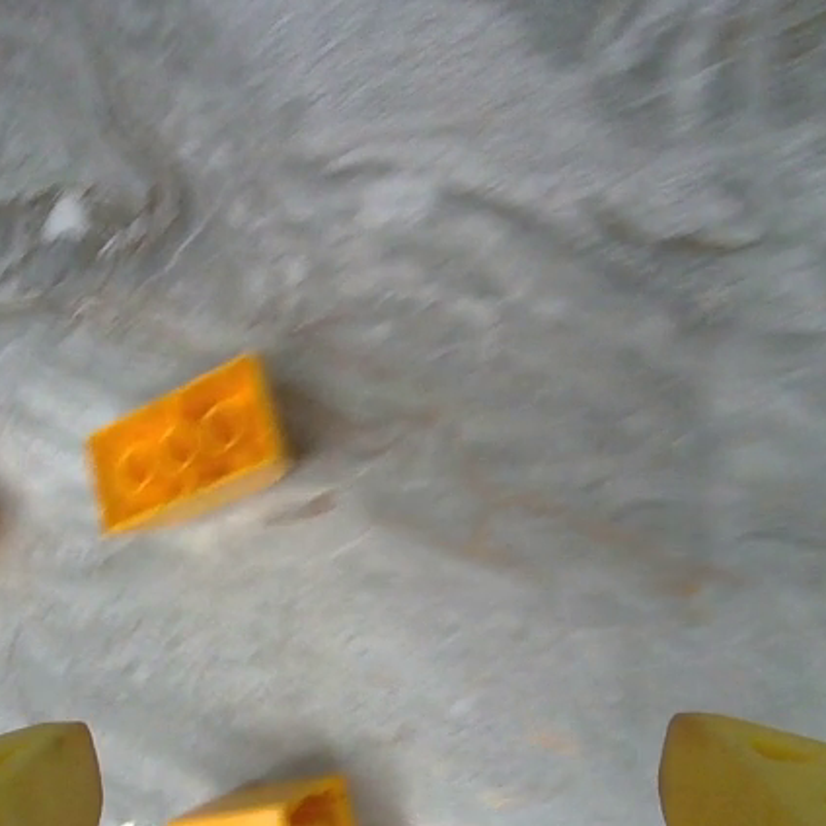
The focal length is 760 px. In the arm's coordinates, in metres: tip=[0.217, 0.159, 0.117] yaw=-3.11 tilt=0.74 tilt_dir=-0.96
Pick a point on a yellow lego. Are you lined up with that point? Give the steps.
Yellow lego: pixel (203, 447)
Spot straight below the gripper: (570, 672)
Gap right in the picture: about -0.093 m
Gap up in the picture: about 0.061 m
Picture right, in the arm's axes = (cos(yaw), sin(yaw)) = (cos(-3.11), sin(-3.11)) = (-1.000, -0.032)
Picture up, in the arm's axes = (-sin(yaw), cos(yaw)) = (0.032, -1.000)
Move = gap right * picture right + gap up * picture up = -0.093 * (-1.000, -0.032) + 0.061 * (0.032, -1.000) = (0.095, -0.058) m
New position = tip + move = (0.217, 0.159) + (0.095, -0.058) = (0.312, 0.101) m
Length of the move = sqrt(0.095^2 + (-0.058)^2) = 0.111 m
Lined up (within 0.02 m)? 0.111 >= 0.02, so no
